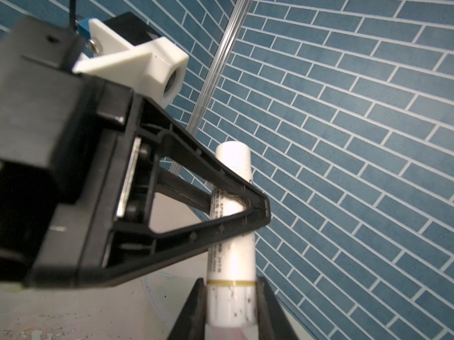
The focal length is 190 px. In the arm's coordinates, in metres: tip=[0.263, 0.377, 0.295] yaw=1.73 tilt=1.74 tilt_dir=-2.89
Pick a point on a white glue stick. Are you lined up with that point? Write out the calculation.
White glue stick: at (232, 310)
Spot straight below the gripper: (226, 287)
Offset right in the image ~ 0.001 m
Offset up in the image ~ -0.012 m
Image right, in the arm's axes = (cos(yaw), sin(yaw)) = (cos(1.73), sin(1.73)) = (-0.159, 0.987)
Image up, in the arm's axes = (-sin(yaw), cos(yaw)) = (-0.987, -0.159)
Move = offset right * image right + offset up * image up = 0.001 * (-0.159, 0.987) + (-0.012) * (-0.987, -0.159) = (0.012, 0.003) m
Target = tip + move = (0.263, 0.377) + (0.012, 0.003) = (0.275, 0.380) m
Distance to move = sqrt(0.012**2 + 0.003**2) = 0.012 m
Lined up (within 0.02 m)? 0.012 < 0.02, so yes
